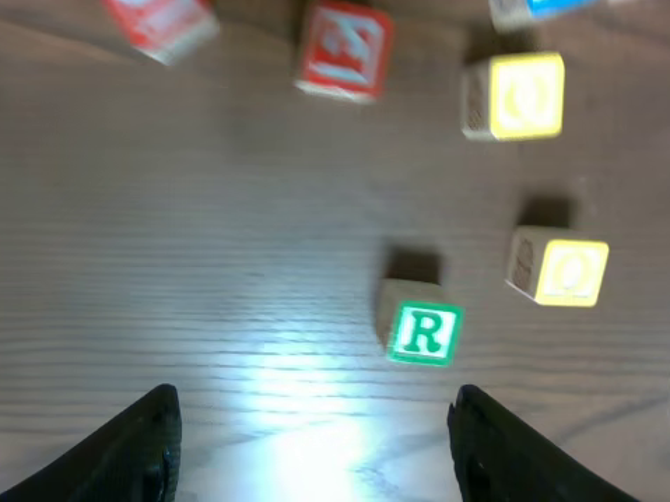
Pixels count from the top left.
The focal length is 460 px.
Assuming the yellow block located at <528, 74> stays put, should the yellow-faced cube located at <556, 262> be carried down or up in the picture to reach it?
up
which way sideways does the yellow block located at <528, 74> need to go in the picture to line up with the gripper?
left
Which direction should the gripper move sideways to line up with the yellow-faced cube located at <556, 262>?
right
